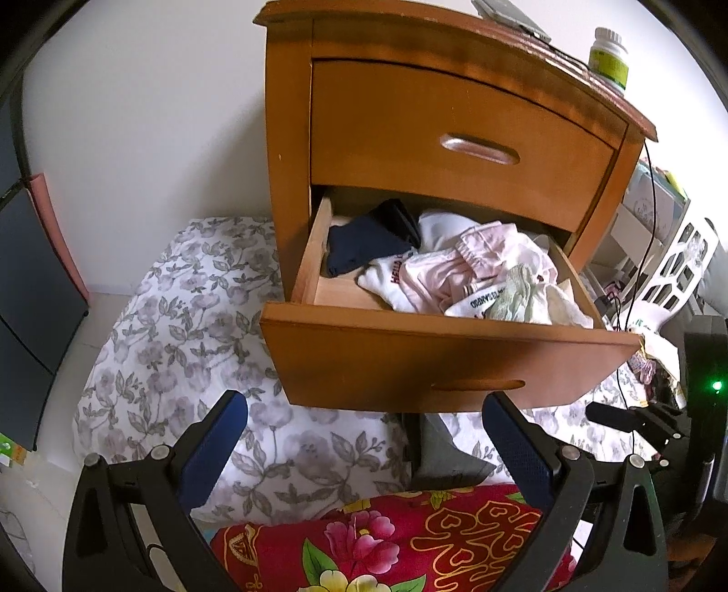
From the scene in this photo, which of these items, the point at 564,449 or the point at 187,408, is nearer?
the point at 564,449

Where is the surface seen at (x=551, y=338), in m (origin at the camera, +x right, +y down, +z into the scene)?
(0.149, 0.020, 0.184)

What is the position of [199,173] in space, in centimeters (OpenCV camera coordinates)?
(-46.2, -39.3, 61.7)

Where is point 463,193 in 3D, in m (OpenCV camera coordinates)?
(0.119, -0.141, 0.295)

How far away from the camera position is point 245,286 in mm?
545

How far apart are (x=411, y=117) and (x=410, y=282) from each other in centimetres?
17.9

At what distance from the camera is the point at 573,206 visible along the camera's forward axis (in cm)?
28.0

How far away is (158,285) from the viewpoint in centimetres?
52.6

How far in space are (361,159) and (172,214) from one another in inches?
30.48

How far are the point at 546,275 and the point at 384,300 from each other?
0.681 feet

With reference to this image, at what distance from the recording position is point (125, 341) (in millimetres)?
422

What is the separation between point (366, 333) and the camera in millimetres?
180

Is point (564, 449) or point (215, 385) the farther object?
point (215, 385)

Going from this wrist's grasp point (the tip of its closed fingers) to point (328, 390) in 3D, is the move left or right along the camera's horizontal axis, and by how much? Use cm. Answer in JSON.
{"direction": "left", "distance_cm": 3.1}

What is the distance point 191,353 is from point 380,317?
1.352 feet

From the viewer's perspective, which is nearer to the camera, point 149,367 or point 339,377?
point 339,377

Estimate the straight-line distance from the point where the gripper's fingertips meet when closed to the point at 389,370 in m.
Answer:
0.088

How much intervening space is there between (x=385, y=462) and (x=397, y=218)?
33.5 cm

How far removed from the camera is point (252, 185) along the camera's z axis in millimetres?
659

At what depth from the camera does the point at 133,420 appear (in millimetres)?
331

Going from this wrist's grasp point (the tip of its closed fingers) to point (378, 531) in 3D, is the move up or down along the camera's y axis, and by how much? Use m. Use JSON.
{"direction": "down", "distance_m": 0.155}

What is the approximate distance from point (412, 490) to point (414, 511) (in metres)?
0.114

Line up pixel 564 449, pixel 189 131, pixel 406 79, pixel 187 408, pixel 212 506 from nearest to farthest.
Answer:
pixel 564 449 < pixel 406 79 < pixel 212 506 < pixel 187 408 < pixel 189 131

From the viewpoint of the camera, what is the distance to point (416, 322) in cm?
18.2

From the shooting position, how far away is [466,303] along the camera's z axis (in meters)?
0.245

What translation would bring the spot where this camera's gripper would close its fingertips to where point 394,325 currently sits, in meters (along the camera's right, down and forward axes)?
(0.021, -0.026, 0.048)

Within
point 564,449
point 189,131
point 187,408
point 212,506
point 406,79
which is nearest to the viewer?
point 564,449
